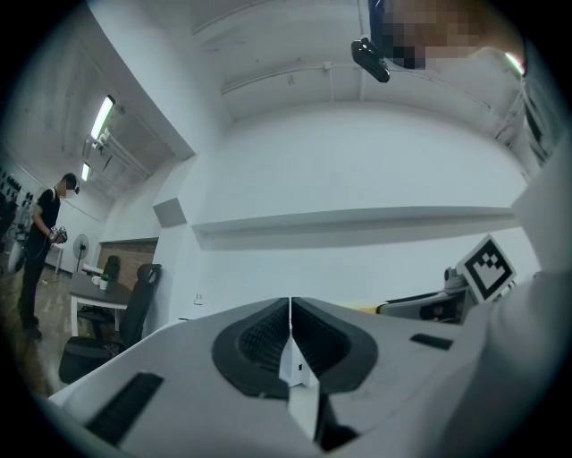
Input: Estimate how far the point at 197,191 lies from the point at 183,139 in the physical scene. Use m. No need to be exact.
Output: 0.50 metres
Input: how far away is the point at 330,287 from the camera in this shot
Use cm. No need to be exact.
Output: 65 centimetres
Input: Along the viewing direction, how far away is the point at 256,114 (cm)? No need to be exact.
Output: 144 centimetres
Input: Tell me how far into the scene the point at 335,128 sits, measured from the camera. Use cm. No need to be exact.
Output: 96 centimetres
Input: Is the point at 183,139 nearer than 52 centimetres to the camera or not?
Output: no
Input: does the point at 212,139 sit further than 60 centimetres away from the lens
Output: yes
